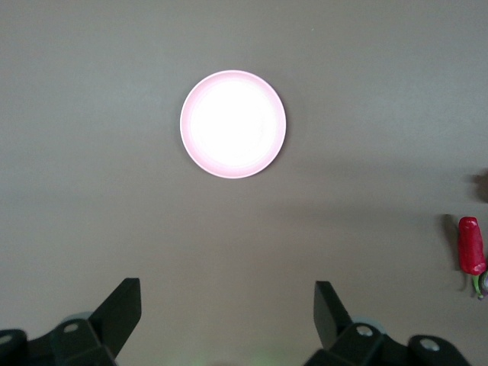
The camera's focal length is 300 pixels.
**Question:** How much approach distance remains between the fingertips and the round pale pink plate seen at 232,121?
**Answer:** The round pale pink plate seen at 232,121: 42.1 cm.

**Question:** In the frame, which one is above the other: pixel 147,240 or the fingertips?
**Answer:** In the frame, pixel 147,240 is above the fingertips.

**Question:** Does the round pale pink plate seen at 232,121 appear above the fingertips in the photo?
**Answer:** Yes.

